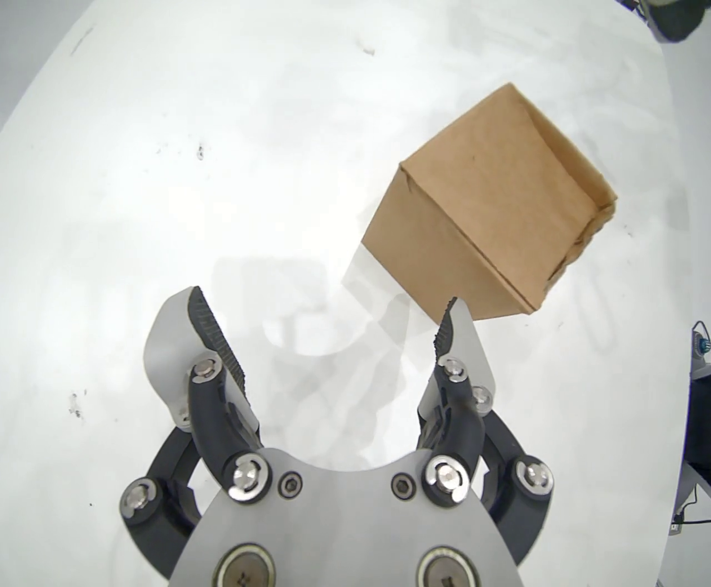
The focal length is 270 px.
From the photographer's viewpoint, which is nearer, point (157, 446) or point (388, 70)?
point (157, 446)

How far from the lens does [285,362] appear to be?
16.4cm

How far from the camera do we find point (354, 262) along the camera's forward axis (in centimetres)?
18.0

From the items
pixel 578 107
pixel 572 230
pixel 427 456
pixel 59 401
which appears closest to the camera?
pixel 427 456

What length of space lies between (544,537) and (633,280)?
220 millimetres

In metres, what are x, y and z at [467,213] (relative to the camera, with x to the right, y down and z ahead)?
(0.051, -0.036, 0.110)

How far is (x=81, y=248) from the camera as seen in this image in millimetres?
155

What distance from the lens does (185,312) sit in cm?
8.1

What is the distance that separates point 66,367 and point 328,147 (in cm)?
21.6

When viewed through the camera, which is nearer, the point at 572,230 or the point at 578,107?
the point at 572,230

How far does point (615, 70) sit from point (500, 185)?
1.136ft

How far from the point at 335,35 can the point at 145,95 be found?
0.155m

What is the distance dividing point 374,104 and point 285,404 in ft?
0.745

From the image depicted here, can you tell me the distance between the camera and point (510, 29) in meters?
0.241

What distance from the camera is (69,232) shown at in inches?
6.09

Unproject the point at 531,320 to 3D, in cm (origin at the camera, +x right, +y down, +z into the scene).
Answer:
(13.8, 1.5, 19.4)

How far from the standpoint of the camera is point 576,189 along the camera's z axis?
12.3 cm

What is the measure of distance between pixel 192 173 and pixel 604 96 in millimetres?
399

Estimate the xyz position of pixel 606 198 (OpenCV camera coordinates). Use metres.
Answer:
(0.128, -0.050, 0.122)

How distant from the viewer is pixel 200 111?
180 millimetres

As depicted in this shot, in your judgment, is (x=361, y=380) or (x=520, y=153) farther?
(x=361, y=380)

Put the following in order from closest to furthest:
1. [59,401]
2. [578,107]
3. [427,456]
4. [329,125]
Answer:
[427,456] < [59,401] < [329,125] < [578,107]

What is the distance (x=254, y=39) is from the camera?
0.195 meters
